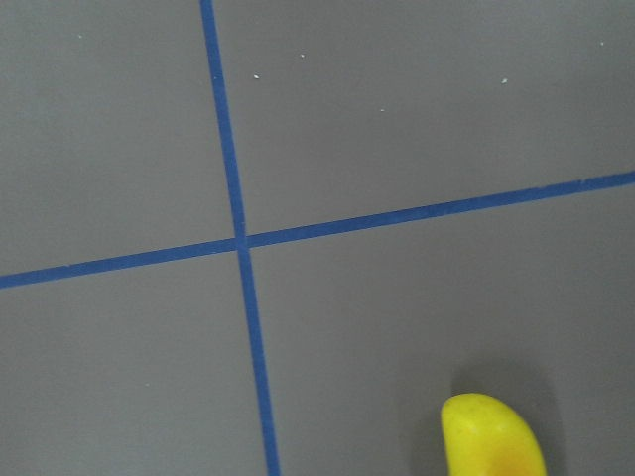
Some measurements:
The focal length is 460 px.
I need to know if the surface at <391, 422> is closer than 20 centimeters to the camera.
Answer:
No.
Estimate the true distance between the surface at <285, 42> and the surface at <391, 422>. Use cm. A rough figure will do.
Answer:
Roughly 31 centimeters.
How far off is the surface at <285, 42> from whoever took this picture (cm)? A rough figure will do.
Answer:
Roughly 37 centimeters.
